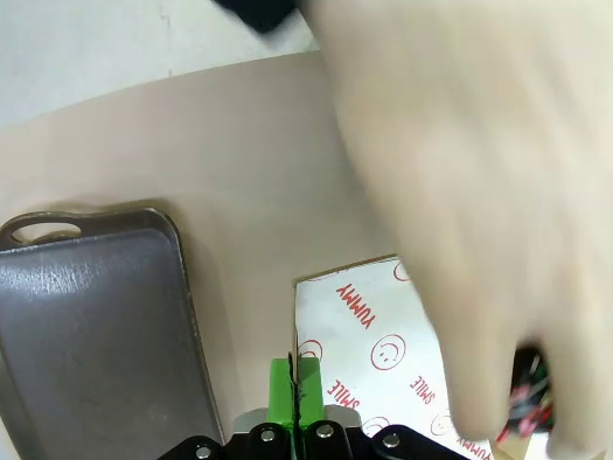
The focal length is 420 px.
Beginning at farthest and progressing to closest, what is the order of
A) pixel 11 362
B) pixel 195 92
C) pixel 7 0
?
pixel 7 0 → pixel 11 362 → pixel 195 92

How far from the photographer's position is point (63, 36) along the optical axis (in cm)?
114.5

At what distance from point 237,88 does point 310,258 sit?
0.498 feet

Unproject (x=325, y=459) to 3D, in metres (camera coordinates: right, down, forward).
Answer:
(0.004, 0.052, 0.087)

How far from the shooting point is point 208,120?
333mm

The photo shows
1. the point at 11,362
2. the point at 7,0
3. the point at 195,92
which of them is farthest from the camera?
the point at 7,0

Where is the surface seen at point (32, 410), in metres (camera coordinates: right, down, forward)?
(-0.320, 0.205, 0.386)

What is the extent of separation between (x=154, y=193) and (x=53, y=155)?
115 millimetres

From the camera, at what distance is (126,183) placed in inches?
13.54

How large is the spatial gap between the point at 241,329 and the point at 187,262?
2.95 inches

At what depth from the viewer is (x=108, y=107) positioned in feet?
1.100

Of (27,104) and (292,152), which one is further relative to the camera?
(27,104)

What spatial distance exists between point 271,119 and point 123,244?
168 mm

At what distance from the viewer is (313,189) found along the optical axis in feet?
1.106

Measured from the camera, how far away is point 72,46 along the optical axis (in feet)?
3.778

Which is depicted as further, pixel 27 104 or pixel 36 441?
pixel 27 104

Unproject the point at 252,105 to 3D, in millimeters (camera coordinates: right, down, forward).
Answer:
(-43, -100, 329)

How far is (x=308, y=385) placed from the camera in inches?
4.85

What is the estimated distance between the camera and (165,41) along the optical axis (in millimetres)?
1141

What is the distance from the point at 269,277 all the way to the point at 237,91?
0.155 metres

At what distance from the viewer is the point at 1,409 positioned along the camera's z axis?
1.210 feet

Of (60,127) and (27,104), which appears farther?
(27,104)

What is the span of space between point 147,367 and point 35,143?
0.794ft
